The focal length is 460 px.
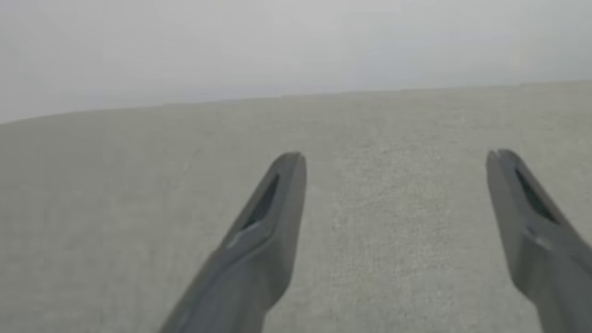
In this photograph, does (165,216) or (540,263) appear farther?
(165,216)

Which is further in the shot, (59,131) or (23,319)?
(59,131)

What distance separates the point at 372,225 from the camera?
293mm

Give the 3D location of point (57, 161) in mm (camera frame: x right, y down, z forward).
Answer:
(-184, -6, 408)

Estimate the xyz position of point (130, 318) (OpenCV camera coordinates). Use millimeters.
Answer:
(-82, 76, 270)

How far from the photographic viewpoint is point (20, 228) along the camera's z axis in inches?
13.55

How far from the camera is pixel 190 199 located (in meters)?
0.340

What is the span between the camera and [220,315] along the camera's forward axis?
0.074 m

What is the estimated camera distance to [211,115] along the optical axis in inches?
17.44

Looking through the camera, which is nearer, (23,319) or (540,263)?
(540,263)

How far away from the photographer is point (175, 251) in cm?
30.2

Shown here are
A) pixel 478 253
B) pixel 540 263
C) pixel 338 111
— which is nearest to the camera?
pixel 540 263

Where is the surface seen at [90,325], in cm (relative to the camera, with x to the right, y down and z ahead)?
(-10.1, 7.9, 27.1)

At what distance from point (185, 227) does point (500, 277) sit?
7.65 inches

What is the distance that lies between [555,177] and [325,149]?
175mm

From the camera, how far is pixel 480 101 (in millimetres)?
407

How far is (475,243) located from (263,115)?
0.756 ft

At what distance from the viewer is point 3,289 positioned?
302mm

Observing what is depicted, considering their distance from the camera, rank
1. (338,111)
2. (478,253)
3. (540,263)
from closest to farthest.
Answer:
(540,263) < (478,253) < (338,111)

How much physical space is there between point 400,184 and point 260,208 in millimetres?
240

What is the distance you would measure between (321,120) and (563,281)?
350mm

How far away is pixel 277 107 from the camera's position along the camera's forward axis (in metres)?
0.441

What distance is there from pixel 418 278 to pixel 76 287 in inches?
7.41
